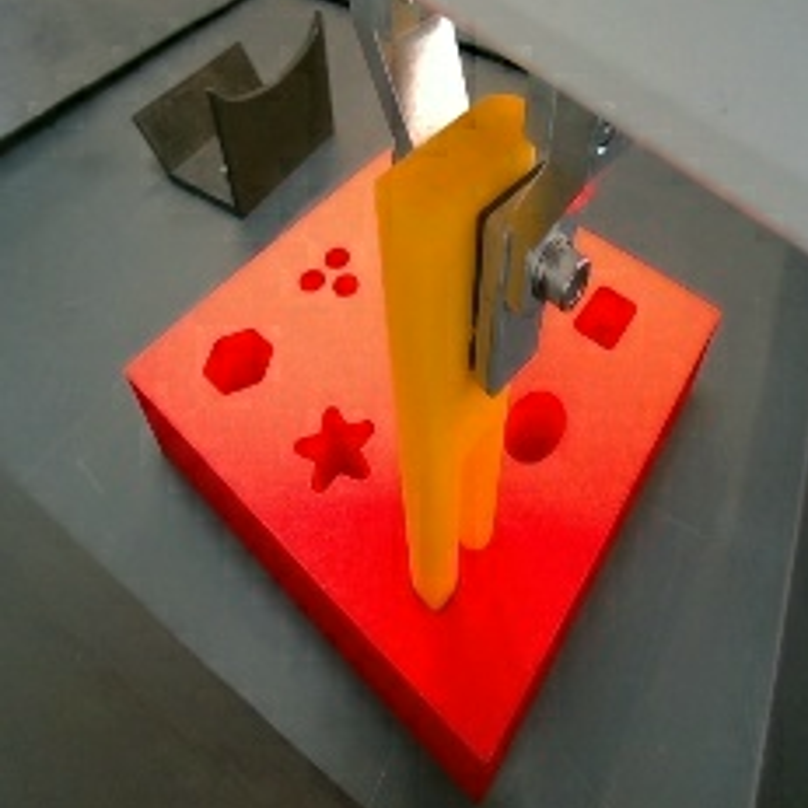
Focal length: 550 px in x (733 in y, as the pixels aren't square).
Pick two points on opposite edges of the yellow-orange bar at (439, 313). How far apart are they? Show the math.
Real size ≈ 12.4 cm
Edge pixels: (411, 572), (462, 117)
Apparent size = sqrt((462 - 411)^2 + (572 - 117)^2) = 458 px
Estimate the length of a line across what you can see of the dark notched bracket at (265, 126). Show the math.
Real size ≈ 11.6 cm
Edge pixels: (217, 56), (293, 166)
Apparent size = sqrt((293 - 217)^2 + (166 - 56)^2) = 134 px
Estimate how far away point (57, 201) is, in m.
0.436
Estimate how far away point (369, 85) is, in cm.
52.7
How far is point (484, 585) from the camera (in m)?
0.221
